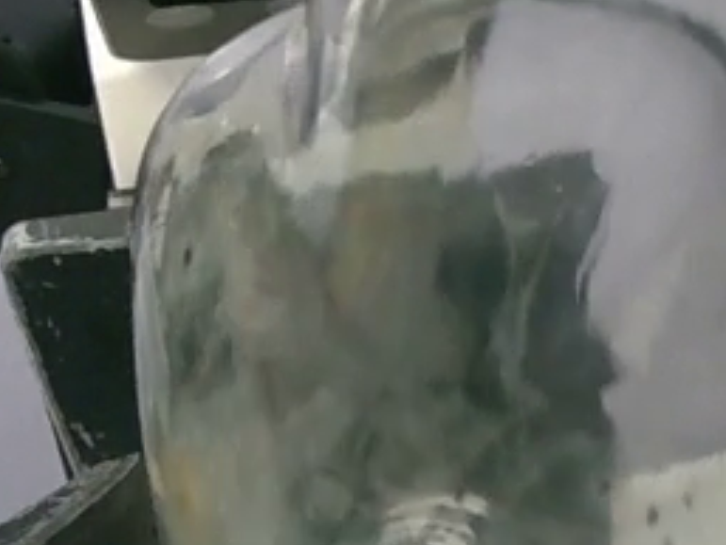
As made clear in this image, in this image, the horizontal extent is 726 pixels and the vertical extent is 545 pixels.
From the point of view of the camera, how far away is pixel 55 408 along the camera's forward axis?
203 mm

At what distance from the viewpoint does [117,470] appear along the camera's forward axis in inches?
5.54

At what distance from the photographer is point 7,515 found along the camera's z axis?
79.0 cm

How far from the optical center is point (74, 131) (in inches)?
10.88

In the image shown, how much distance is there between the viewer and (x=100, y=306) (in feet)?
0.65

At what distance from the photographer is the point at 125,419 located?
204 mm

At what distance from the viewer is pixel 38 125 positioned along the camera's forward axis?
277 millimetres
